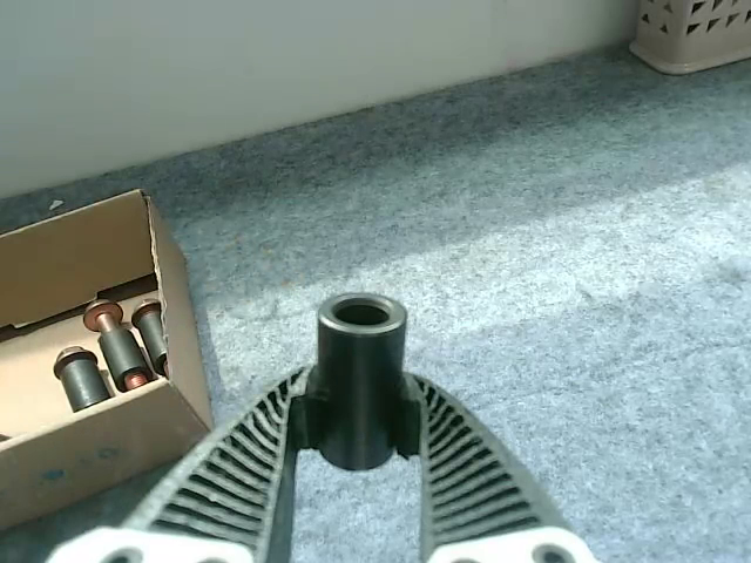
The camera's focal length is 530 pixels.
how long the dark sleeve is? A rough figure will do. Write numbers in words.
Four centimetres.
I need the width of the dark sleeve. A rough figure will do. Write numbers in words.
Two centimetres.
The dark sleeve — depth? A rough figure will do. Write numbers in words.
Eleven centimetres.
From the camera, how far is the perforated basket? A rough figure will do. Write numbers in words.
Forty centimetres.
